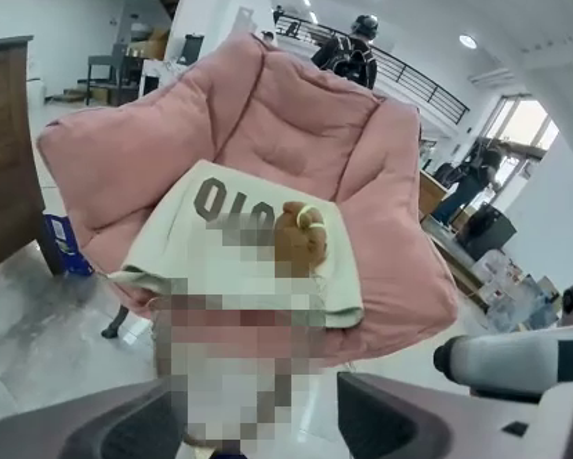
The real-world distance between the spot at (113, 114) and the backpack near (221, 203) is approximately 22.1cm.
In terms of distance to the camera, between the backpack near (221, 203) and the spot at (361, 119) the larger belongs to the spot at (361, 119).
Along the camera's viewing axis, the spot at (392, 104) is 61.3cm out.
The Euclidean distance from the spot at (392, 104) to the spot at (293, 420) measures 102.9cm.
Of the spot at (264, 216) and the spot at (73, 220), nearest the camera position is the spot at (73, 220).
Relative to the camera, the spot at (113, 114) sits at a depth of 24.3cm.
